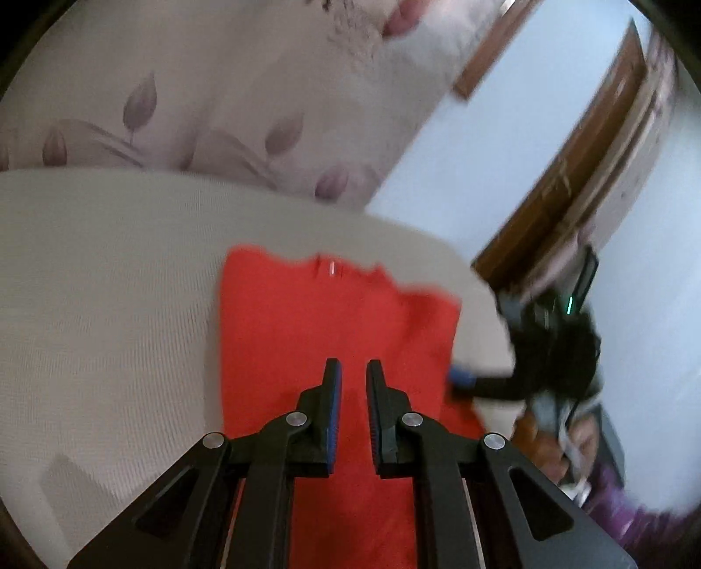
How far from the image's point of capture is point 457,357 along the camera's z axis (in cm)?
36.2

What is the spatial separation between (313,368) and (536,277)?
3.776ft

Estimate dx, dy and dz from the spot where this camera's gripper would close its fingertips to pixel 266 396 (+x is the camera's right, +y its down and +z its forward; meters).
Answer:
(-0.060, 0.036, 0.044)

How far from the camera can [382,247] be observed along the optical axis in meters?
0.484

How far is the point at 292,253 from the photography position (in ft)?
1.096

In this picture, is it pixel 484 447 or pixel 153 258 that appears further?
pixel 153 258

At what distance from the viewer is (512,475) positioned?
0.055 m

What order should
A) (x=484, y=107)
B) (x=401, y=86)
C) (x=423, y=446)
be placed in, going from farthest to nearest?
(x=484, y=107), (x=401, y=86), (x=423, y=446)

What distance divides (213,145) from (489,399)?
0.476 metres

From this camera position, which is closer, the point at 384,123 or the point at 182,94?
the point at 182,94

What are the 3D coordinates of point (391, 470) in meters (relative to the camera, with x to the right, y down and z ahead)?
(0.012, 0.052, 0.068)

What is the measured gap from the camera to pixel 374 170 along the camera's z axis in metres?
0.484

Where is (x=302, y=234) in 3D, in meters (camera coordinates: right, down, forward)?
(-0.070, -0.088, 0.376)

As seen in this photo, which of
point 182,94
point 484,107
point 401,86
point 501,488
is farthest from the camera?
point 484,107

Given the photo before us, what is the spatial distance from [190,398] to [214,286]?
4.53 inches

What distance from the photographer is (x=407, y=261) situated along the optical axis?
0.498m

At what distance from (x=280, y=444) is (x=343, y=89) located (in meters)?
0.431

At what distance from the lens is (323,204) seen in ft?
1.598

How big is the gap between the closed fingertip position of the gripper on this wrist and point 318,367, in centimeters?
9.2

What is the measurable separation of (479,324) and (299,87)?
50.7cm

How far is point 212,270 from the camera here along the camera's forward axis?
0.807 ft

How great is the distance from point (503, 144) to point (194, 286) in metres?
0.735

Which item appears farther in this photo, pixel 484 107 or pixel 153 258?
pixel 484 107

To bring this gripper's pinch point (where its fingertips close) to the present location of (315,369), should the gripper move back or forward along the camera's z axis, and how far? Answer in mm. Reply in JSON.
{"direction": "forward", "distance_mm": 82}

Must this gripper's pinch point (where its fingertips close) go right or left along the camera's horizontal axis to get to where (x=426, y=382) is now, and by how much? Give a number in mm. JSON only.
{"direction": "right", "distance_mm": 68}

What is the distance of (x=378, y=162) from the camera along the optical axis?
0.470 meters

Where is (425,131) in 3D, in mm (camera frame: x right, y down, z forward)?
(147, -324, 451)
